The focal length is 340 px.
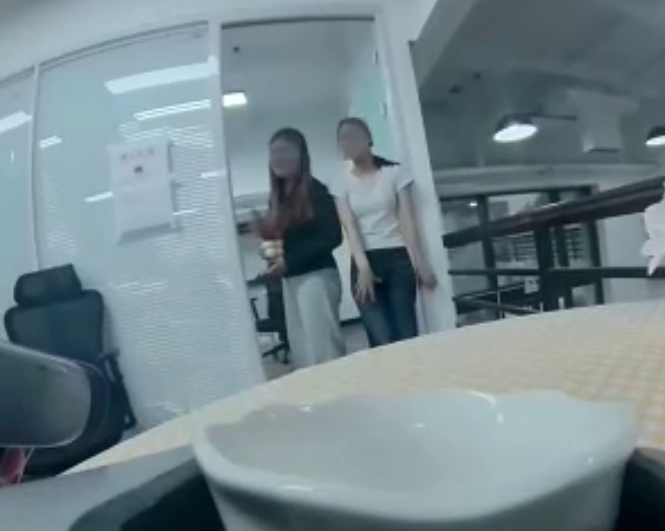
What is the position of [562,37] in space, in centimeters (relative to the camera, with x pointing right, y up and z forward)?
(214.4, 238.6, 261.3)

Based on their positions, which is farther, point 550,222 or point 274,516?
point 550,222

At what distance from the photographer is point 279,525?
0.053 metres

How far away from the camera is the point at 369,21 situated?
1.785m

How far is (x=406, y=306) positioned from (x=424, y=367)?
4.421ft

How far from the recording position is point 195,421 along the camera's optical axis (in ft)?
1.153

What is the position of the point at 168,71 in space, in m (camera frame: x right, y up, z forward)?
(-0.925, 1.042, 1.754)

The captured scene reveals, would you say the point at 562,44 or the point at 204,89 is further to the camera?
the point at 562,44

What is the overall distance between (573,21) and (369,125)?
2446 millimetres

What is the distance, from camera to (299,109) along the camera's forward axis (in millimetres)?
2305

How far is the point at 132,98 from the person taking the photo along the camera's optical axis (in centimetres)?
172.7

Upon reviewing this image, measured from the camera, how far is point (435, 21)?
61.74 inches

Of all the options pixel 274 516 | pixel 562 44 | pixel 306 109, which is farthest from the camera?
pixel 562 44

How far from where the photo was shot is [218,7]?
174.0 centimetres

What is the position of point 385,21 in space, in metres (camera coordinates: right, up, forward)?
(0.237, 1.407, 1.758)

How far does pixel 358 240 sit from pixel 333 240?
0.431 feet

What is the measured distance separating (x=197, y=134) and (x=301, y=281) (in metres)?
0.931

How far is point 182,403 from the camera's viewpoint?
1701 millimetres

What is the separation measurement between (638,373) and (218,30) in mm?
2243

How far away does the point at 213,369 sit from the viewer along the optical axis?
173.1 centimetres

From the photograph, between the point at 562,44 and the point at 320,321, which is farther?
the point at 562,44

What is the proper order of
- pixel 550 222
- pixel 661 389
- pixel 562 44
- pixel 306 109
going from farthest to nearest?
pixel 562 44
pixel 306 109
pixel 550 222
pixel 661 389

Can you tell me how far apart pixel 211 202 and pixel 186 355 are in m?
0.772
